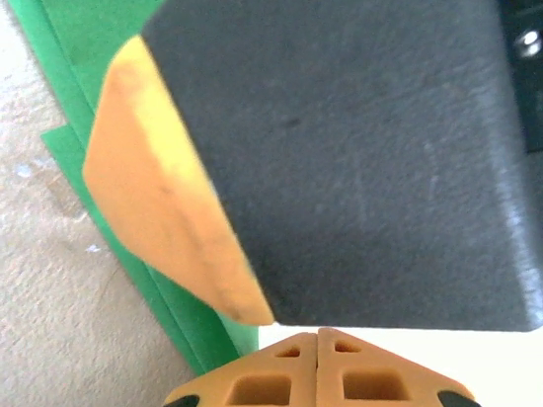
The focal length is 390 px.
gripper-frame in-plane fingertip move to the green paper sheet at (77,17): 4.7 cm to the left, 7.3 cm up
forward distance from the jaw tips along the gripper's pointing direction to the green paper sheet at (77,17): 1.4 cm
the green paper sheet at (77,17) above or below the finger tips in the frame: above
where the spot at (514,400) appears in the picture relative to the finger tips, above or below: below
